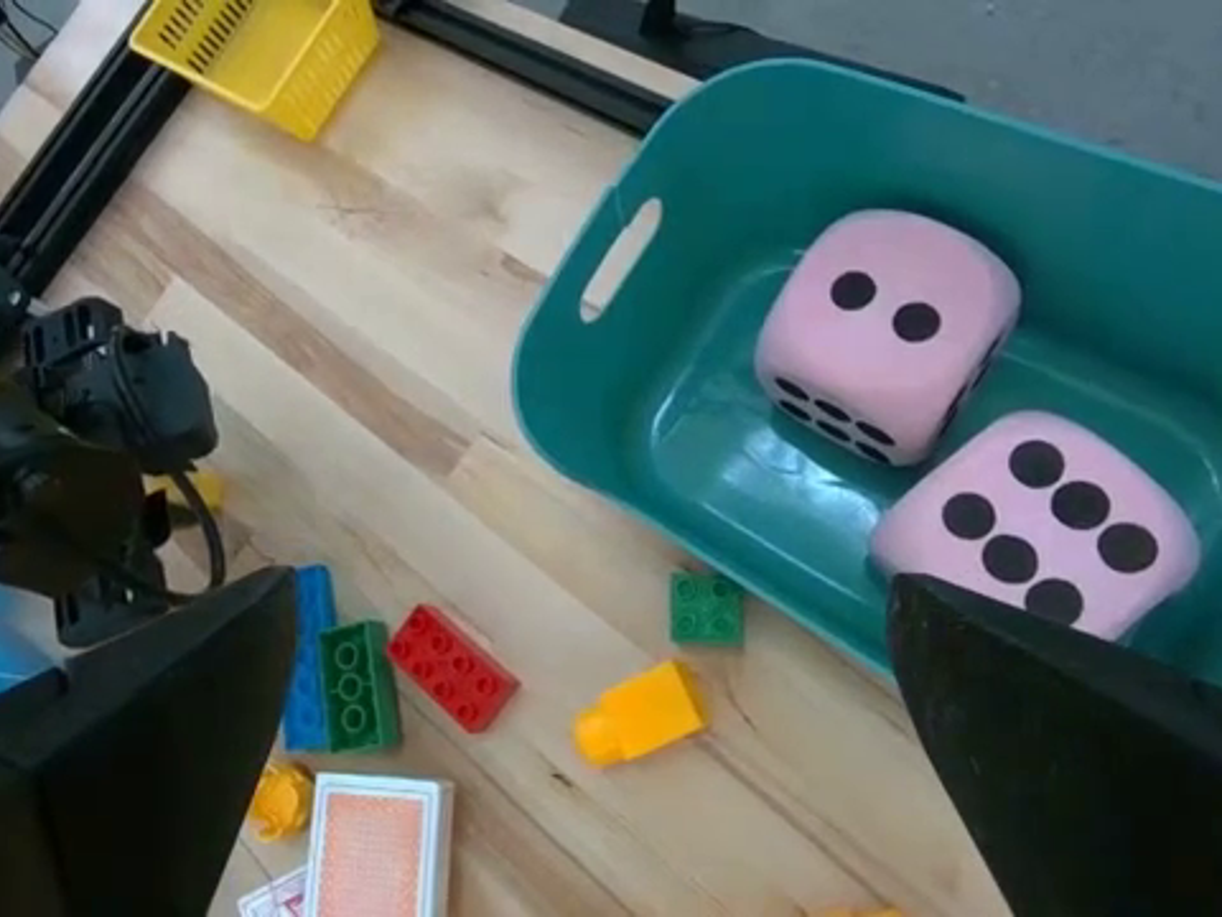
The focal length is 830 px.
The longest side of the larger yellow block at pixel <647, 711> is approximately 6.0 cm.
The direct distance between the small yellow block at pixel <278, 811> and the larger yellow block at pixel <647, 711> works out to 20.8 cm.
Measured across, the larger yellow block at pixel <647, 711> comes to 3.1 cm.
